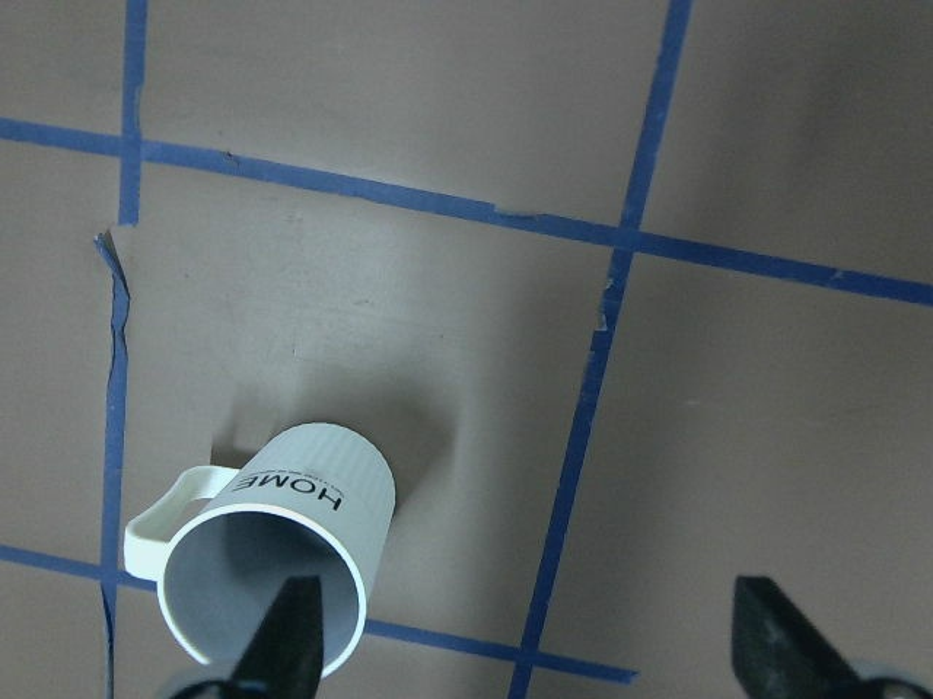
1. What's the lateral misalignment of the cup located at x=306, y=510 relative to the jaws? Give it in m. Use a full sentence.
Relative to the jaws, the side-to-side position of the cup located at x=306, y=510 is 0.078 meters left.
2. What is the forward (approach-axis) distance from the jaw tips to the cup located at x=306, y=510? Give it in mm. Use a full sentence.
For the fingertips to be even with the cup located at x=306, y=510, the arm must advance 106 millimeters.
